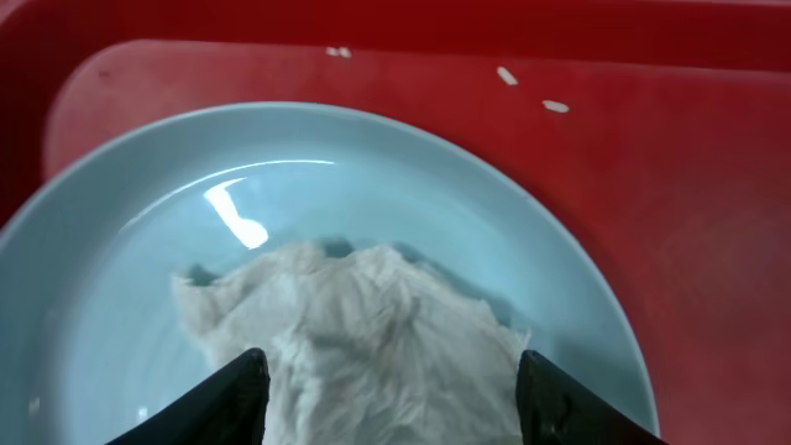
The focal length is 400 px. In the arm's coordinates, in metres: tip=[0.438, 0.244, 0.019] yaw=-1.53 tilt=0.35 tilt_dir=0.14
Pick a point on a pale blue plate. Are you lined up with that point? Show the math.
Pale blue plate: pixel (237, 179)
Spot straight below the gripper: (393, 345)
Offset right in the image ~ -0.045 m
Offset up in the image ~ 0.045 m
Image right, in the arm's axes = (cos(yaw), sin(yaw)) = (cos(-1.53), sin(-1.53)) = (0.041, -0.999)
Image up, in the arm's axes = (-sin(yaw), cos(yaw)) = (0.999, 0.041)
Move = offset right * image right + offset up * image up = -0.045 * (0.041, -0.999) + 0.045 * (0.999, 0.041) = (0.043, 0.047) m
Goal = tip + move = (0.438, 0.244) + (0.043, 0.047) = (0.481, 0.291) m
Length of the move = sqrt(0.043**2 + 0.047**2) = 0.064 m
Lined up (within 0.02 m)? 0.064 >= 0.02, so no
